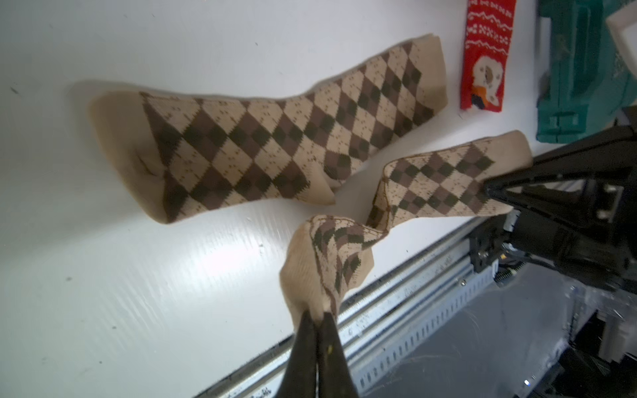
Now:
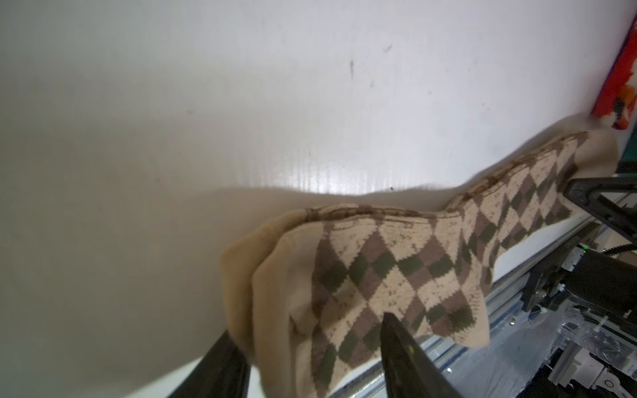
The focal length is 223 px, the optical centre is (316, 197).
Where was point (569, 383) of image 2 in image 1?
[623, 356]
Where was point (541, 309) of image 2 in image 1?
[512, 271]
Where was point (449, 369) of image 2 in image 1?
[405, 326]
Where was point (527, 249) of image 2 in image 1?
[453, 218]
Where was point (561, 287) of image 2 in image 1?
[510, 246]
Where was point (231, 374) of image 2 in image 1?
on the gripper
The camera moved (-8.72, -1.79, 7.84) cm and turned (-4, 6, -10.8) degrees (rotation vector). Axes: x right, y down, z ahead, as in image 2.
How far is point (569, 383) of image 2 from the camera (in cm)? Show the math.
Same point in image 1: (623, 356)
Lens distortion: small, but non-square pixels can throw off triangulation
Depth ~ 90.4 cm
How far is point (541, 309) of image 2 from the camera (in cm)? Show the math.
Same point in image 1: (512, 271)
Lens distortion: small
Without the rotation = (512, 271) rotated by (4, -6, 10.8) degrees = (456, 279)
Shift in x = 456 - 541 = -85 px
Pixels from centre = 456 - 316 = 140 px
Depth = (focal length * move right - pixels from centre * move ahead) / shift = (223 * (-8.72) - 140 * 7.84) / (-85) = (-1944.56 - 1097.6) / (-85) = -3042.16 / (-85) = 35.8 cm
